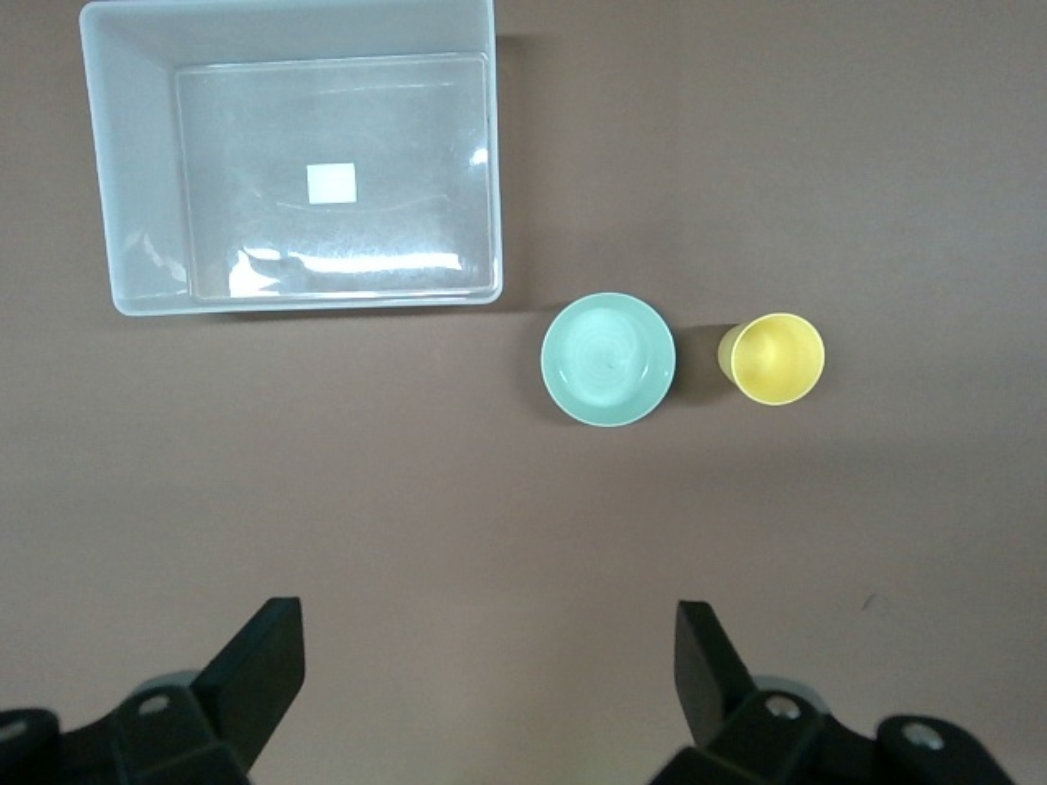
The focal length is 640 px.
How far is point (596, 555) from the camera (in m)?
0.634
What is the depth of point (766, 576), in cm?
63.2
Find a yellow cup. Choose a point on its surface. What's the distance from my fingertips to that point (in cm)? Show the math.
Where the fingertips would meet: at (488, 639), depth ~ 16.4 cm
Yellow cup: at (772, 355), depth ~ 57.4 cm
Forward = object depth - fingertip depth = 57.4 - 16.4 = 41.0 cm
Right of the fingertips ~ 23.2 cm
Down from the fingertips ~ -10.2 cm
Distance = sqrt(forward**2 + right**2 + down**2) = sqrt(41.0**2 + 23.2**2 + (-10.2)**2) = 48.2 cm
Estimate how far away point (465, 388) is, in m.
0.615
